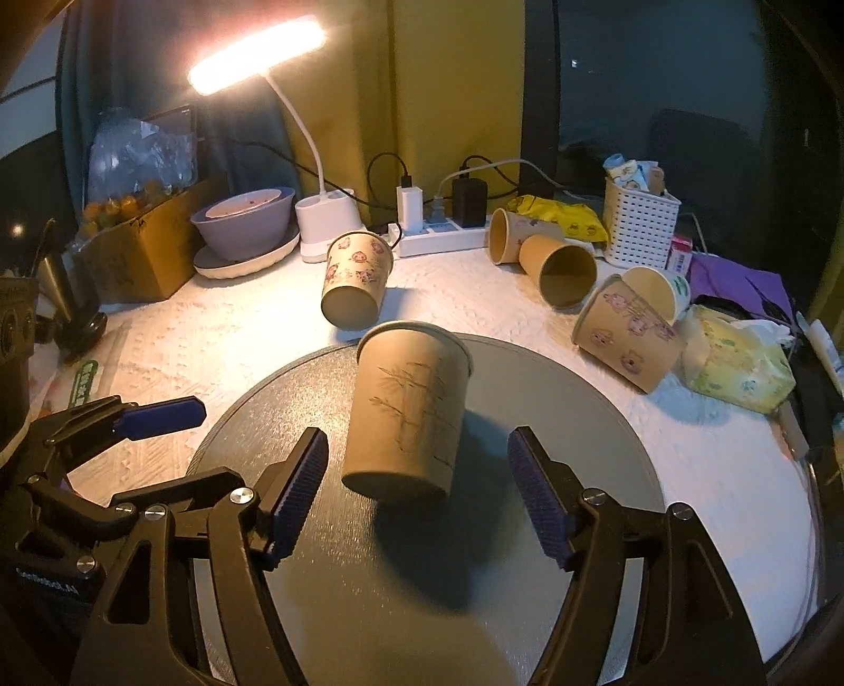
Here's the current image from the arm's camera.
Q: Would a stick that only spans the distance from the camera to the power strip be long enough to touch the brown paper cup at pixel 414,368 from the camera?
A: yes
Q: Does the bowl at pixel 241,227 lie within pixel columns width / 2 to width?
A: no
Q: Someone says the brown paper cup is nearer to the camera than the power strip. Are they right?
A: yes
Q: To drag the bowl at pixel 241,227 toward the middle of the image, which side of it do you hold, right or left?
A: right
